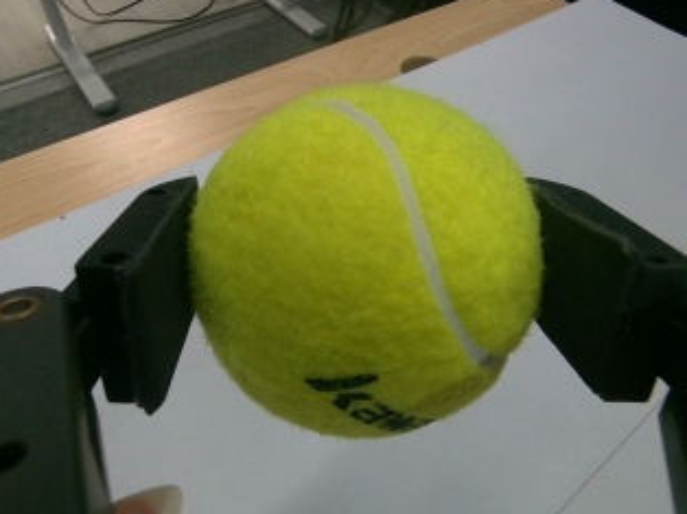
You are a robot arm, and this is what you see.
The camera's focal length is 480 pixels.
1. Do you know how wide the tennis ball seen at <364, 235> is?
about 0.054 metres
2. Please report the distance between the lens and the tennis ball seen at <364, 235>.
about 0.059 metres
